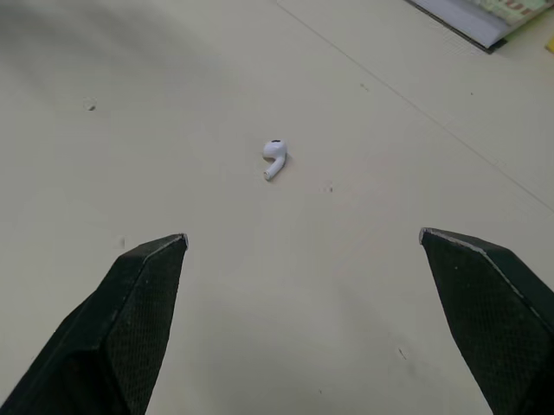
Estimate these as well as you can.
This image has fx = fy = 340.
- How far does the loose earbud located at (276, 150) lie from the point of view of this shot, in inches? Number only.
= 8.9
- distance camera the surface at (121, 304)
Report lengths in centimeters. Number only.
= 6.2
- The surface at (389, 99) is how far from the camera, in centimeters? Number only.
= 29.7
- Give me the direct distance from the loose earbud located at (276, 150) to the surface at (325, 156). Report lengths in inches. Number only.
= 1.6
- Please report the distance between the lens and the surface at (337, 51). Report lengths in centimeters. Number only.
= 32.4
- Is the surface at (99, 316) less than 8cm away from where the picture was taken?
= yes
